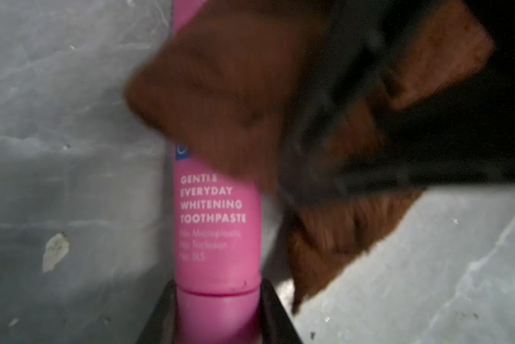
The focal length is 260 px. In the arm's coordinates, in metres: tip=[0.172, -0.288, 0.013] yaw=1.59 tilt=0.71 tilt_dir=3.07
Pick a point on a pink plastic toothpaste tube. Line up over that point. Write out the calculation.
Pink plastic toothpaste tube: at (213, 227)
Where the gripper would land: (226, 292)
Offset right in the picture ≈ -0.006 m
Offset up in the picture ≈ 0.023 m
Picture right, in the arm's axes = (cos(yaw), sin(yaw)) = (cos(1.59), sin(1.59)) = (-0.019, 1.000)
Picture up, in the arm's axes = (-sin(yaw), cos(yaw)) = (-1.000, -0.019)
Move = offset right * picture right + offset up * picture up = -0.006 * (-0.019, 1.000) + 0.023 * (-1.000, -0.019) = (-0.023, -0.006) m
Target = tip + move = (0.172, -0.288) + (-0.023, -0.006) = (0.149, -0.294) m
Distance to move = sqrt((-0.023)^2 + (-0.006)^2) = 0.024 m
Lined up to begin with (within 0.02 m)? 0.024 >= 0.02, so no
